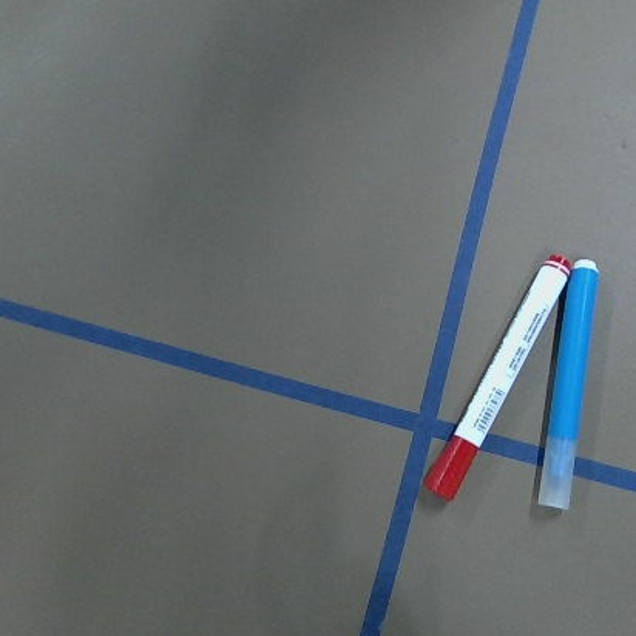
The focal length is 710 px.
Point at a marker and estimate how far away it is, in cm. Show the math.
Position in the image: (448, 473)
Endpoints: (437, 492), (560, 257)
Size in the image = sqrt((560 - 437)^2 + (492 - 257)^2) = 265 px
Actual size ≈ 14.2 cm
Depth = focal length * actual size / size in the image = 710 * 14.2 / 265 = 38.0 cm
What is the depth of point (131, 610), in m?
0.364
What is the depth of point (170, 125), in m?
0.431
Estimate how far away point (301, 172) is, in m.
0.420
